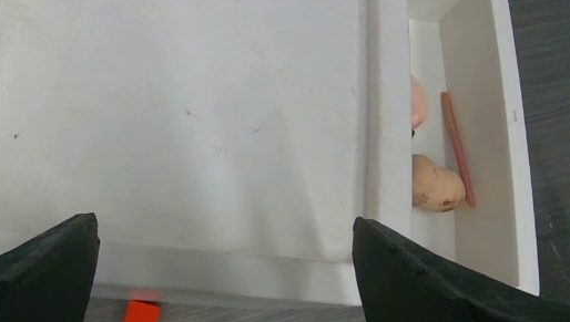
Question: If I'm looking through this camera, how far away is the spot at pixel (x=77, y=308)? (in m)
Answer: about 0.124 m

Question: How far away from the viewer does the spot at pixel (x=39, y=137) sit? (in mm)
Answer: about 183 mm

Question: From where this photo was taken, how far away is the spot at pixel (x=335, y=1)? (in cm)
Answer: about 22.8 cm

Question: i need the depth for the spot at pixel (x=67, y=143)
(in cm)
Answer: about 18.5 cm

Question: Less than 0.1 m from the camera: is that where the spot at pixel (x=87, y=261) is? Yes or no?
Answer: no

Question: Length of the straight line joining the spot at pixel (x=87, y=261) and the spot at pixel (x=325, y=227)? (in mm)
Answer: about 96 mm

